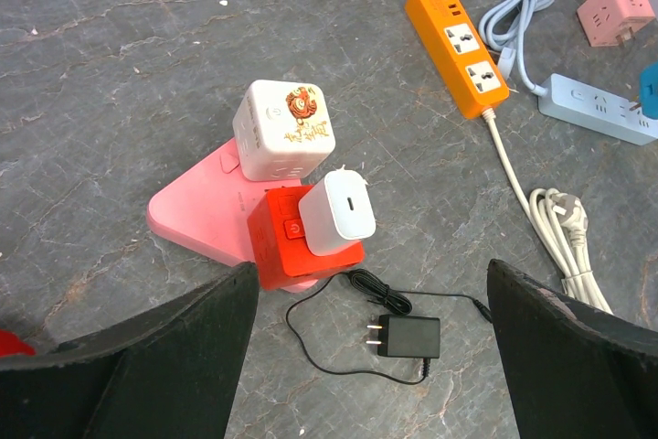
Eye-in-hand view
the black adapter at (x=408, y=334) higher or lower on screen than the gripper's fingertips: lower
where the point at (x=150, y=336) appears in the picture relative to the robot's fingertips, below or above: below
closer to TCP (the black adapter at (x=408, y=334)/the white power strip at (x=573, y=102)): black adapter
